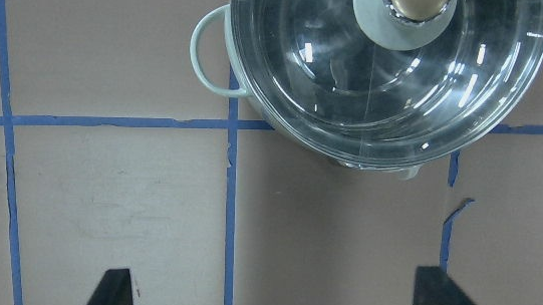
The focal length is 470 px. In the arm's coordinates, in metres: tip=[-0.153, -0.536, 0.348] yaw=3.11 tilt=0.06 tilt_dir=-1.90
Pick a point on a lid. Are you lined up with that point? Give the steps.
Lid: at (388, 42)
Going straight down, the gripper lands at: (250, 155)
Gap right in the image ≈ 0.091 m
Gap up in the image ≈ 0.096 m
Image right, in the arm's axes = (cos(yaw), sin(yaw)) = (cos(3.11), sin(3.11)) = (-1.000, 0.032)
Image up, in the arm's axes = (-sin(yaw), cos(yaw)) = (-0.032, -1.000)
Move = gap right × image right + gap up × image up = 0.091 × (-1.000, 0.032) + 0.096 × (-0.032, -1.000) = (-0.094, -0.093) m
Goal = tip + move = (-0.153, -0.536) + (-0.094, -0.093) = (-0.247, -0.629) m
Distance to move = √((-0.094)² + (-0.093)²) = 0.132 m
Lined up (within 0.02 m)? 0.132 ≥ 0.02, so no
